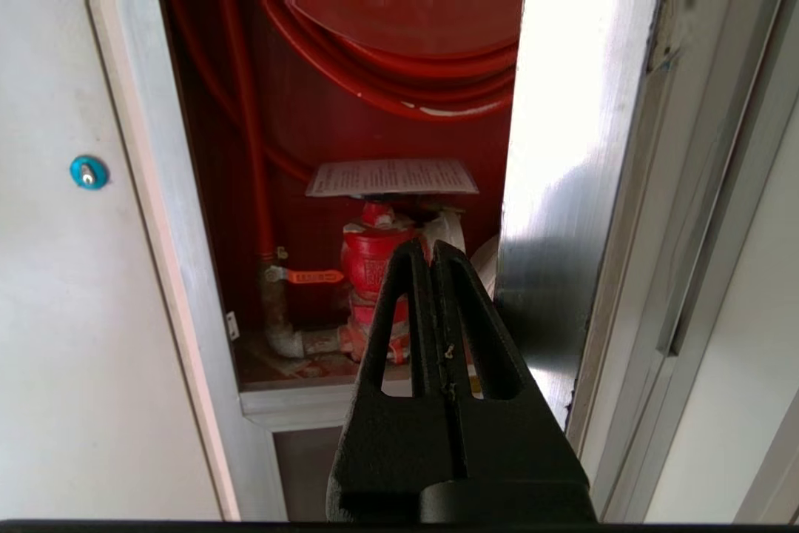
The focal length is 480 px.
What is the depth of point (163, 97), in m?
0.454
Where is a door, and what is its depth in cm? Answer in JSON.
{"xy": [797, 237], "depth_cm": 52.1}
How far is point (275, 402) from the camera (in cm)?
66.4
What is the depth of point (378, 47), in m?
0.476
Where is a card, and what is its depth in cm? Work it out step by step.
Position in the image: (390, 177)
Edges: (313, 178), (470, 175)
Apparent size = sqrt((470 - 313)^2 + (178 - 175)^2) = 157 px
Real size ≈ 19.4 cm
Depth = focal length * real size / apparent size = 480 * 19.4 / 157 = 59.3 cm
